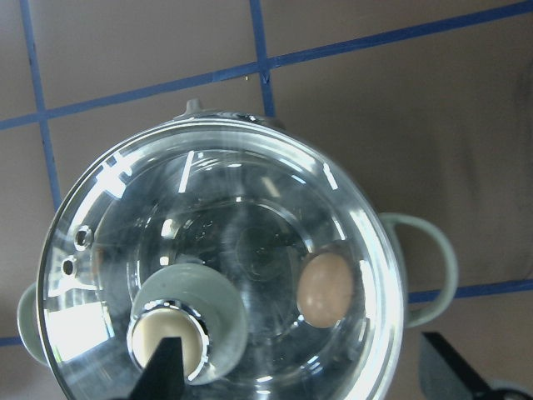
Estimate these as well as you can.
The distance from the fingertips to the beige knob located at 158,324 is seven centimetres.
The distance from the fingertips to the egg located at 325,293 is thirteen centimetres.
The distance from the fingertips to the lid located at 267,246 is sixteen centimetres.
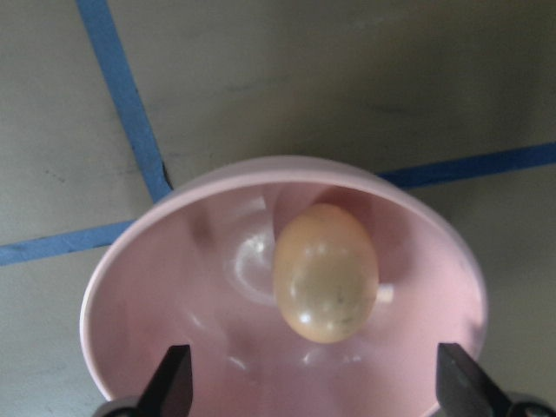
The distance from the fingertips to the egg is four centimetres.
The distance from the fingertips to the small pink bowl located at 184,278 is six centimetres.
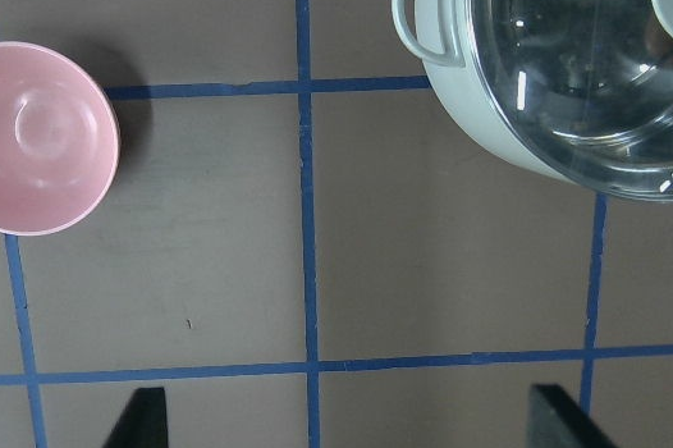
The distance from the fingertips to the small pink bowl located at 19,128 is thirty-eight centimetres.
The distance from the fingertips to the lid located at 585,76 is thirty-four centimetres.
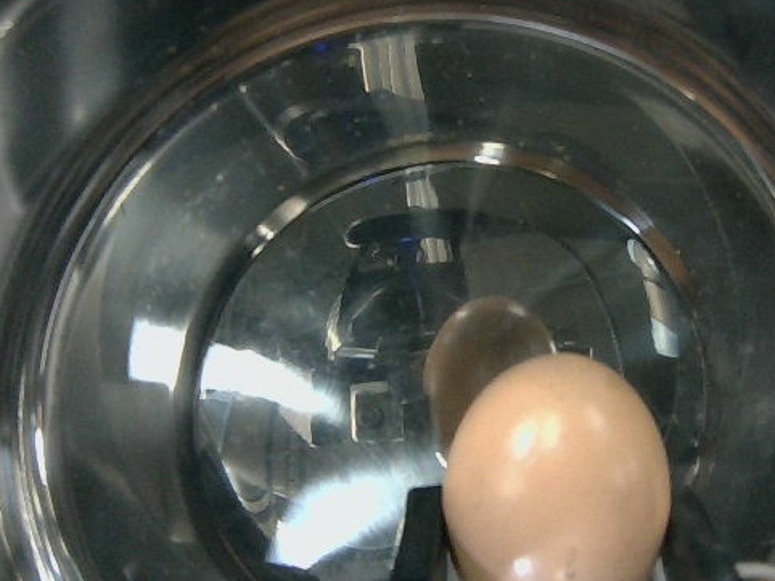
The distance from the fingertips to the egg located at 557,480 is four centimetres.
